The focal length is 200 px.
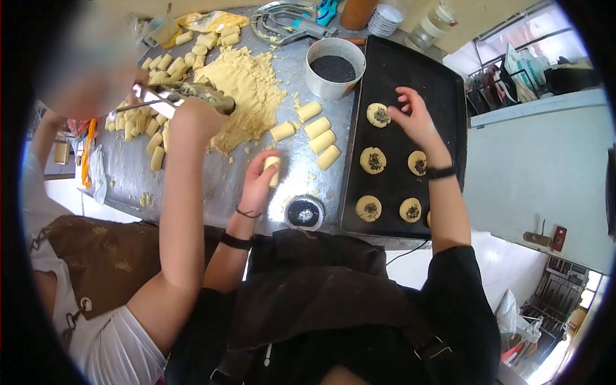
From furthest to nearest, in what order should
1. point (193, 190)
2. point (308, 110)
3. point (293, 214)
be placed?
point (293, 214), point (308, 110), point (193, 190)

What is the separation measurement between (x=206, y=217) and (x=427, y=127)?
0.600 m

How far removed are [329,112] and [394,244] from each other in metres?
0.439

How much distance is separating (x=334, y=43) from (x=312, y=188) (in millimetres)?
408

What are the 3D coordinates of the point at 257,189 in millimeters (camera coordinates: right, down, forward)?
(-127, -6, 380)

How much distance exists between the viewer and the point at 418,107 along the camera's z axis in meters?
0.326

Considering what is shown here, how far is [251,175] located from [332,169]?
231 mm

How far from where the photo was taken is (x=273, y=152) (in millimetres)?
412

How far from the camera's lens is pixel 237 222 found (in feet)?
1.224

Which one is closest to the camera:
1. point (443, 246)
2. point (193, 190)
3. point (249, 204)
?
point (193, 190)

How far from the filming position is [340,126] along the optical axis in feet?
1.744

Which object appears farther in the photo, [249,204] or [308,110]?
[308,110]

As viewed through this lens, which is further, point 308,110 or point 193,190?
point 308,110

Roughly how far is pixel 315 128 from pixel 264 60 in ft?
0.889

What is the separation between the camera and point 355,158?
495 mm

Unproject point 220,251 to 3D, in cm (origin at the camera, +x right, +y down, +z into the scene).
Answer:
(-20.7, 12.1, 35.6)

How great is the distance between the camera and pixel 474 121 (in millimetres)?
1245

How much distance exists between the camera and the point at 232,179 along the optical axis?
19.98 inches

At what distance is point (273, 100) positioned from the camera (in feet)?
1.601

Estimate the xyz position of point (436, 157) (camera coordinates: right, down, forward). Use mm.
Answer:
(209, -64, 314)

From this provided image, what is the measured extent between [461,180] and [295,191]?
0.529 metres

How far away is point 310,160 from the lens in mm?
529
